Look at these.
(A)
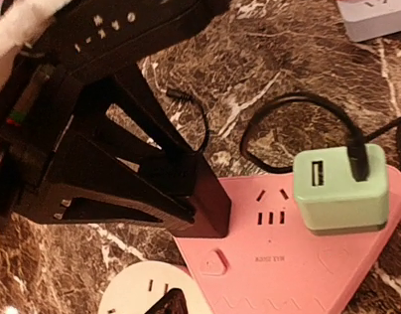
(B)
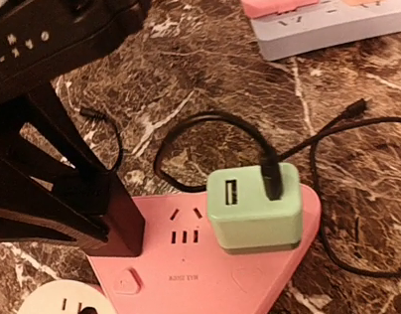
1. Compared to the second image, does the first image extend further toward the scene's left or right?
left
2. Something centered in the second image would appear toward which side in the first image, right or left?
right
